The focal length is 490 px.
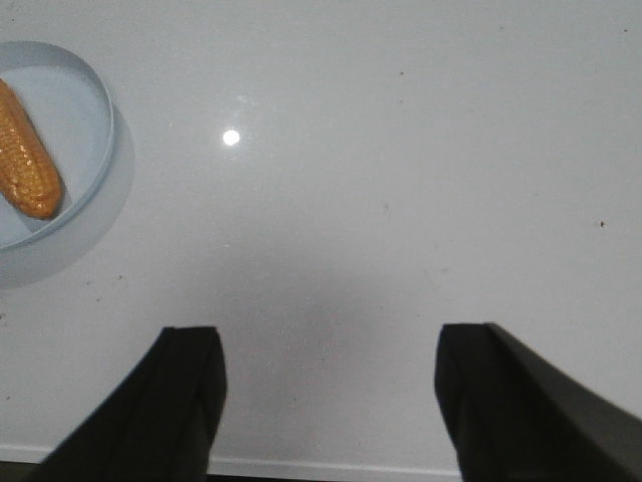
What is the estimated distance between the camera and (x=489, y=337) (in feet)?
0.34

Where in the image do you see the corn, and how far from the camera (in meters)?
(27, 166), 0.354 meters

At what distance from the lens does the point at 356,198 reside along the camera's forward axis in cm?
36.7

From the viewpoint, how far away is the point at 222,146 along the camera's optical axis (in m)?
0.39

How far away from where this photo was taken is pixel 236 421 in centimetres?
31.8

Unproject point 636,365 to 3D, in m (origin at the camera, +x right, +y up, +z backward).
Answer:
(0.204, -0.086, -0.318)

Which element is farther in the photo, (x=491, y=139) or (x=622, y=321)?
(x=491, y=139)

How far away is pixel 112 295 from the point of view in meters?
0.35

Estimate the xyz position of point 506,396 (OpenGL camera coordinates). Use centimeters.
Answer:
(3.3, -2.9, -8.7)

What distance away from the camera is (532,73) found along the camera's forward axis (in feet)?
1.30

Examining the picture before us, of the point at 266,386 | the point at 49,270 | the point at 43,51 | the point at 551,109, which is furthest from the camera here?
the point at 43,51

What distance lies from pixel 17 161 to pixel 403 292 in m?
0.29

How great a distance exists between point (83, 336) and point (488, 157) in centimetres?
31.7

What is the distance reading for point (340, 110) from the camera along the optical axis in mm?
394

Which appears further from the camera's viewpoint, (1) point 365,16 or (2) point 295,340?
(1) point 365,16

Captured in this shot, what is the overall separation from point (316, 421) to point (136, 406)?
0.822 feet

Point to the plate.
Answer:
(85,95)

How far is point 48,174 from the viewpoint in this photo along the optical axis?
14.25 inches

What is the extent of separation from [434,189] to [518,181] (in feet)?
0.20
